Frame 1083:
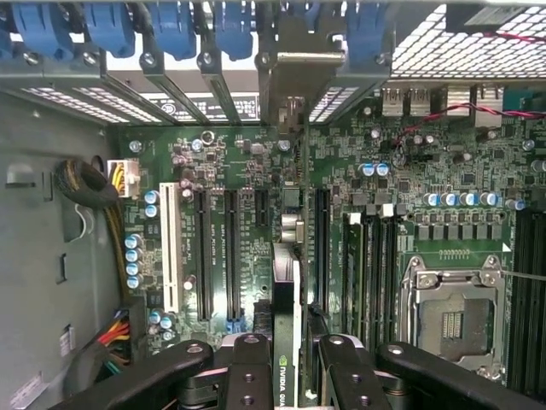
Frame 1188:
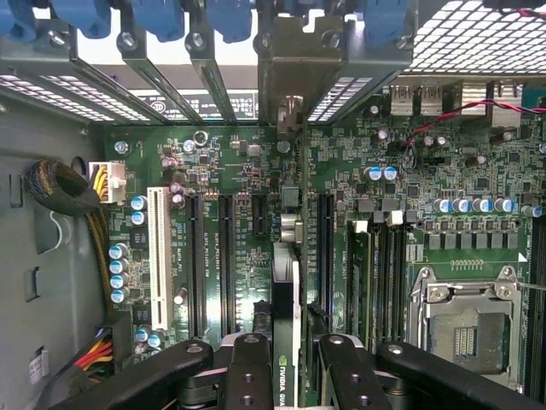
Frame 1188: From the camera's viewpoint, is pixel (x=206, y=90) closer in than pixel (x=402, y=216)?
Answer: yep
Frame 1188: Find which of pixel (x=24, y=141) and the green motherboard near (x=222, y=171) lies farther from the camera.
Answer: The more distant is the green motherboard near (x=222, y=171).
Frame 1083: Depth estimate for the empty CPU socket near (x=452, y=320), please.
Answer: Looks like 23.9 centimetres.
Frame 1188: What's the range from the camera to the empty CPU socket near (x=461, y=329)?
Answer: Roughly 22.0 centimetres from the viewpoint.
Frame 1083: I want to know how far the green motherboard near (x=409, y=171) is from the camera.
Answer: It's 23.1 centimetres away.
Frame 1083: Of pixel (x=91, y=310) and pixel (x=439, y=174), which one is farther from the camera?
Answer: My answer is pixel (x=439, y=174).
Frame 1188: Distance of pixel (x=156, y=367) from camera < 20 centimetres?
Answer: yep
